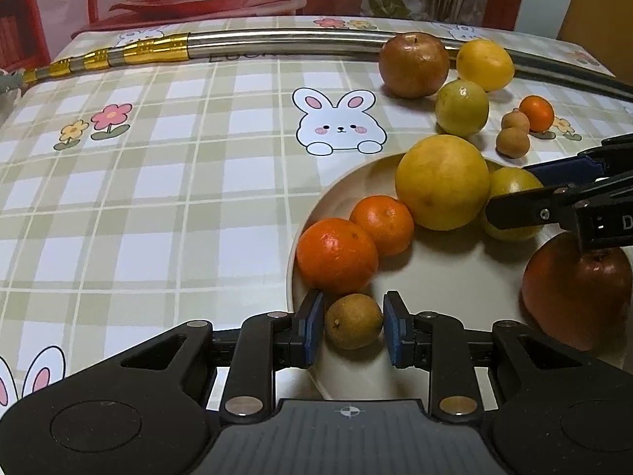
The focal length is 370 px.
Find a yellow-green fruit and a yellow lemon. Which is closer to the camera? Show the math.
Yellow-green fruit: at (443, 176), depth ≈ 18.6 cm
Yellow lemon: at (483, 64), depth ≈ 32.4 cm
Compare the depths: 18.6 < 32.4
Answer: yellow-green fruit
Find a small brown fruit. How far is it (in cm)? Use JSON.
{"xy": [513, 142], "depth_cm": 27.6}
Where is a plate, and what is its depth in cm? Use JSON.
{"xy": [464, 275], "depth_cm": 20.4}
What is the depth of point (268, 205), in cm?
22.7
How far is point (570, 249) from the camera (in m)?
0.160
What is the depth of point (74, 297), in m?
0.164
